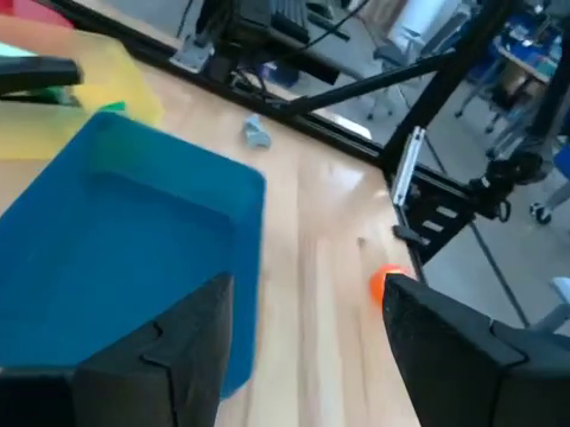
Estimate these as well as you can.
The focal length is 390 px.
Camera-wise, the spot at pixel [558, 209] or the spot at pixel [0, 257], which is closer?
spot at pixel [0, 257]
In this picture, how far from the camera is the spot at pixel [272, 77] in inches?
33
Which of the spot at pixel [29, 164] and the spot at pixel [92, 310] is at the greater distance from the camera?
spot at pixel [29, 164]
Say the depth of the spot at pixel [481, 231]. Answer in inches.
115
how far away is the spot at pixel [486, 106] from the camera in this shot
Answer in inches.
199
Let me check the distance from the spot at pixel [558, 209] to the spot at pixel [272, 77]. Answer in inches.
161
